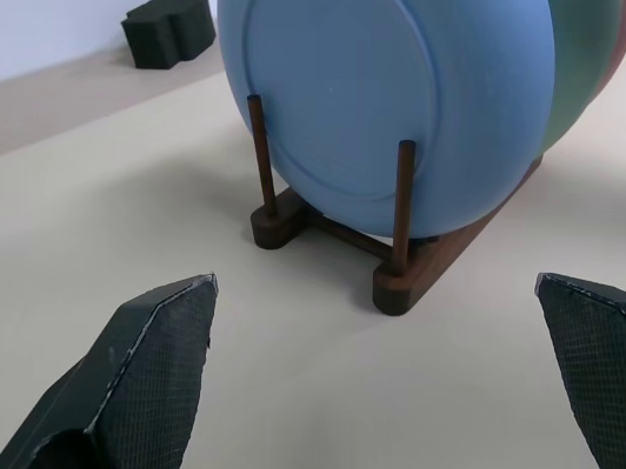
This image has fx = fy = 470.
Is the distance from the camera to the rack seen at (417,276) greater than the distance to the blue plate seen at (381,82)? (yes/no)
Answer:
Yes
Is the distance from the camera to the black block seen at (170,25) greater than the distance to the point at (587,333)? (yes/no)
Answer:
Yes
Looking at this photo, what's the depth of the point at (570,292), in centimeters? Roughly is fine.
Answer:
Roughly 9 cm
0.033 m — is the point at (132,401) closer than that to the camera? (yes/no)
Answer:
No
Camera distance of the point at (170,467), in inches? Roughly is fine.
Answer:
Roughly 3 in
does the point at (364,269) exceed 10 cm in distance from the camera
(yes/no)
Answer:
Yes
